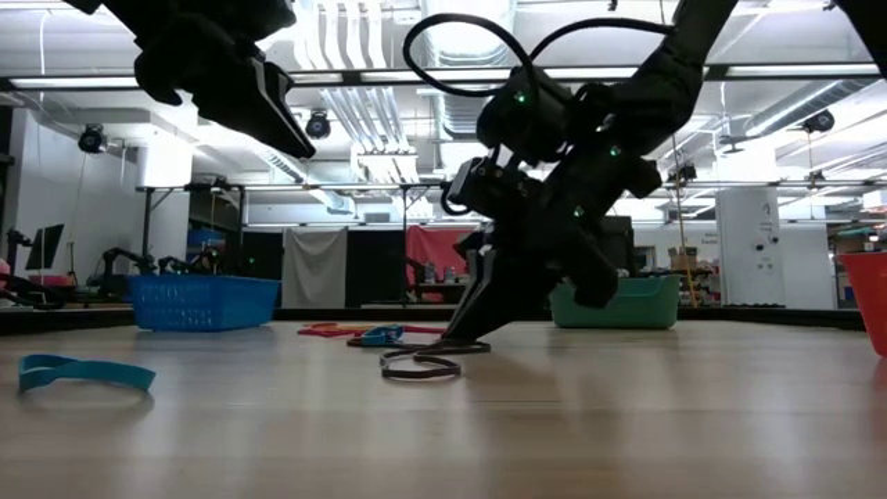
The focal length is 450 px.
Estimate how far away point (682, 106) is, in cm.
36.1
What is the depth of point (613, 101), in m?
0.346
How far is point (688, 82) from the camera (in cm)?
36.2
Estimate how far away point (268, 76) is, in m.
0.448
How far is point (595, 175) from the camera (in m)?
0.351
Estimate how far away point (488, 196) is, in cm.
33.1
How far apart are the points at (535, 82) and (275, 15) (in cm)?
22.1
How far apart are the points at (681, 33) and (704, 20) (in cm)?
2.3
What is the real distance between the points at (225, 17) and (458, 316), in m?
0.291
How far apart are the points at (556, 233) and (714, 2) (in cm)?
27.9
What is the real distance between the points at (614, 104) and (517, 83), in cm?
7.8
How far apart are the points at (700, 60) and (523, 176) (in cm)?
19.9
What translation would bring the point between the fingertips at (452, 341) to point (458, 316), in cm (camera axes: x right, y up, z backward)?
0.4, 1.9, -0.4
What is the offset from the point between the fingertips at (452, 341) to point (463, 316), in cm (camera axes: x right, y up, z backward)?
0.8, 2.0, 0.5
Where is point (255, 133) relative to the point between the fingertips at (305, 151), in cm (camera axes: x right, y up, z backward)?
-3.1, 0.8, 2.8
